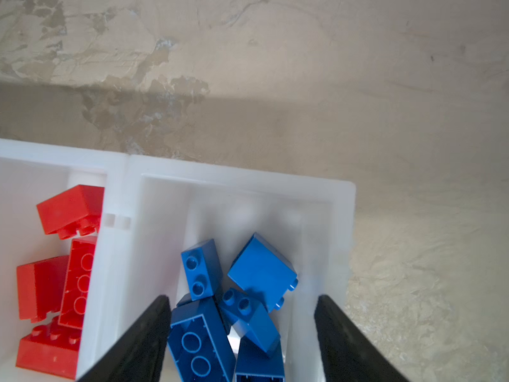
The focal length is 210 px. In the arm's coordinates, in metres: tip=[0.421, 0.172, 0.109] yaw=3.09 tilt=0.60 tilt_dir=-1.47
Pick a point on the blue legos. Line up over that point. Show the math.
Blue legos: pixel (258, 275)
Spot straight below the gripper: (252, 278)
Offset right in the image ≈ 0.004 m
Offset up in the image ≈ 0.002 m
Image right, in the arm's axes = (cos(yaw), sin(yaw)) = (cos(3.09), sin(3.09)) = (-0.999, 0.052)
Image up, in the arm's axes = (-sin(yaw), cos(yaw)) = (-0.052, -0.999)
Move = offset right * image right + offset up * image up = 0.004 * (-0.999, 0.052) + 0.002 * (-0.052, -0.999) = (-0.004, -0.002) m
Target = tip + move = (0.421, 0.172) + (-0.004, -0.002) = (0.417, 0.170) m
Length of the move = sqrt((-0.004)^2 + (-0.002)^2) = 0.004 m
Lined up before moving (within 0.02 m)? 0.004 < 0.02, so yes
